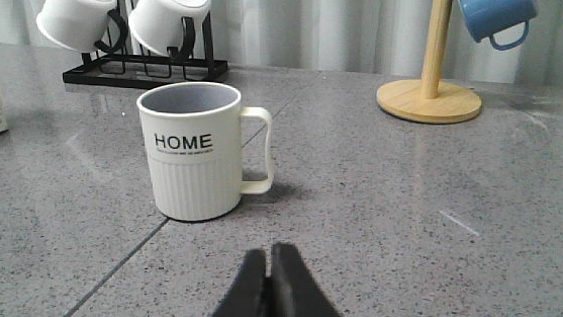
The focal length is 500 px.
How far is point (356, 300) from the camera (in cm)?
32.3
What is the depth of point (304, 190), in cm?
45.3
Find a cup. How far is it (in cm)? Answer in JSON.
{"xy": [189, 120], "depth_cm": 36.7}
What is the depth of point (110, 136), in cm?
57.8
